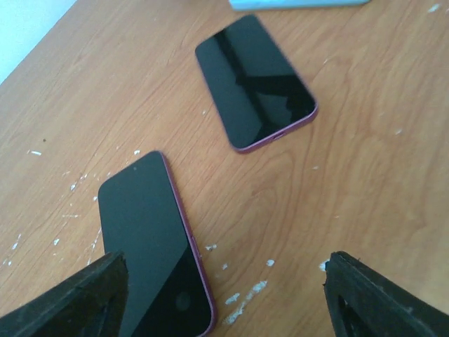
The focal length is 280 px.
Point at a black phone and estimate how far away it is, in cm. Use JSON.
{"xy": [262, 100], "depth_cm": 21.7}
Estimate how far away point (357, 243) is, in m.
0.15
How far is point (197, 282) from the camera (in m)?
0.17
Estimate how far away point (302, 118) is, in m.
0.20
